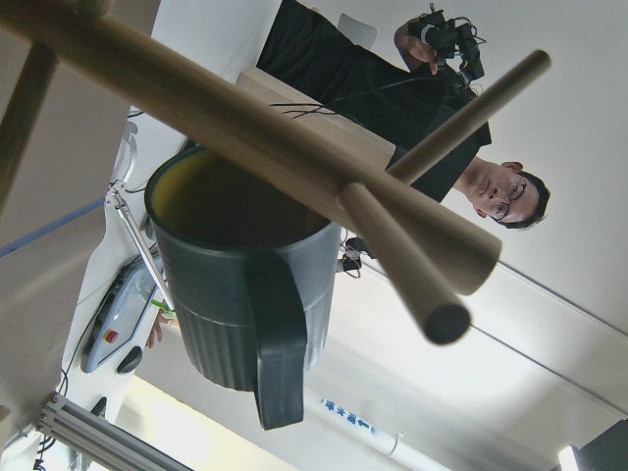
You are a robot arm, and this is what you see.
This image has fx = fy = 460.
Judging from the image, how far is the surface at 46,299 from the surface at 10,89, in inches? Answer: 11.4 inches
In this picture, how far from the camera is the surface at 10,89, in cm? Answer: 30.9 centimetres
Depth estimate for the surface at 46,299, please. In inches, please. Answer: 20.4 inches
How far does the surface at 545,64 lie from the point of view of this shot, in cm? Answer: 17.5 centimetres
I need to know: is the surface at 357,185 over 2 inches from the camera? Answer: yep
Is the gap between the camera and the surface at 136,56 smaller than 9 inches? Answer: yep
